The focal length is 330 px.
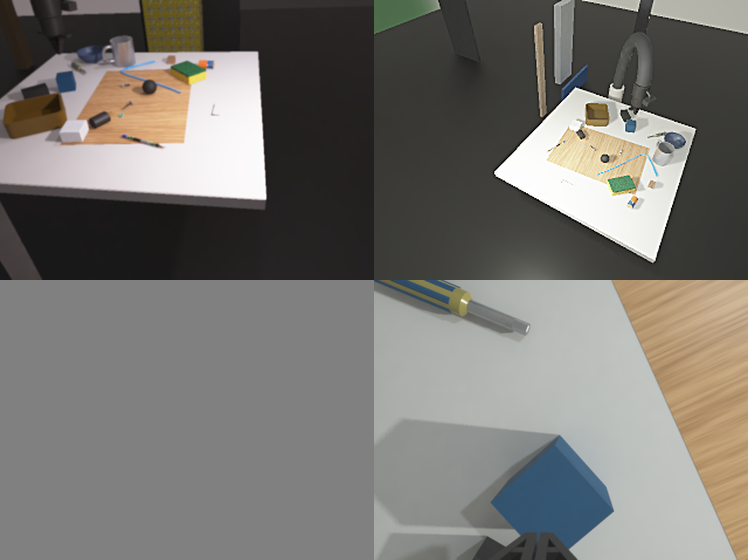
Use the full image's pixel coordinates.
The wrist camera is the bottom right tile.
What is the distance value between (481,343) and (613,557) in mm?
171

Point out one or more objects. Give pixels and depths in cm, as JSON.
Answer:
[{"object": "block", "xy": [554, 496], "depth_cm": 17.7}, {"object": "screwdriver", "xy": [454, 301], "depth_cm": 20.3}]

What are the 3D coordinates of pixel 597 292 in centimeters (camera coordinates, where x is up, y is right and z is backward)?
(8.3, 2.4, -21.4)

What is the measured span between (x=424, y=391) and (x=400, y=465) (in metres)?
0.055

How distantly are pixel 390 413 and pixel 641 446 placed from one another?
174 millimetres

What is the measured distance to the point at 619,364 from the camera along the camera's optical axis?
8.53 inches

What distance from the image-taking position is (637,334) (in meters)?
0.214

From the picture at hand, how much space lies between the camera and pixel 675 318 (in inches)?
8.36

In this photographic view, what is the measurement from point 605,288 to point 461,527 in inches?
7.46

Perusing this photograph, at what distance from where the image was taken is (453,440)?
226mm

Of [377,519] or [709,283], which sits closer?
[709,283]

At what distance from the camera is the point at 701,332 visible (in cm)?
21.2

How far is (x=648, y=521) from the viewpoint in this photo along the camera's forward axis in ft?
0.734

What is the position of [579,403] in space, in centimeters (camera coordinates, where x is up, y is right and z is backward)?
(1.1, 1.2, -22.0)

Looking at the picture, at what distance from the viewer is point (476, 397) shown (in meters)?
0.223

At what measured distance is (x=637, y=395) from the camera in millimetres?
218
